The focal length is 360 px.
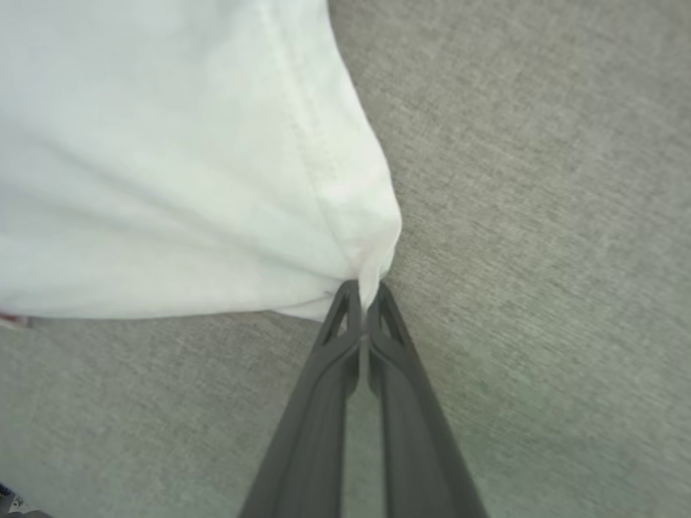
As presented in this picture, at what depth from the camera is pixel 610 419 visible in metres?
0.10

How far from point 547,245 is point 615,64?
0.164 ft

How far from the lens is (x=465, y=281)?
0.316 feet

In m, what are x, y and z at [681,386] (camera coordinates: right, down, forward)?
(0.095, 0.036, 0.095)

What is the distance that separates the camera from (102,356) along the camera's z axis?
4.37 inches

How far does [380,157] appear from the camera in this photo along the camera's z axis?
0.09 m

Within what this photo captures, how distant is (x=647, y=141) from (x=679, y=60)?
0.02 meters

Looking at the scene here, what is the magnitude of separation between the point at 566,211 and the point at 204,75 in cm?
10.3

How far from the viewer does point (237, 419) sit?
0.11 meters

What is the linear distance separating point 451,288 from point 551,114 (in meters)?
0.05

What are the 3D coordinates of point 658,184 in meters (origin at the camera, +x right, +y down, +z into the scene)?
(0.083, -0.020, 0.090)

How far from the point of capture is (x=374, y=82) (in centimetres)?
9.2

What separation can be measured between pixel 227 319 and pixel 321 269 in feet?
0.11

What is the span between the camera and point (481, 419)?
0.10 metres

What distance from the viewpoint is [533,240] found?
93 mm

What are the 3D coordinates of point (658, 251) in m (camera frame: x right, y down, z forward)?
(0.084, -0.002, 0.091)

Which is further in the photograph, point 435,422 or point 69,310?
point 69,310

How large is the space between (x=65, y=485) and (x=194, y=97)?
0.463ft

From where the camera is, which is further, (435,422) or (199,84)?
(199,84)

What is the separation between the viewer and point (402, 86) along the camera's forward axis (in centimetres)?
9.2
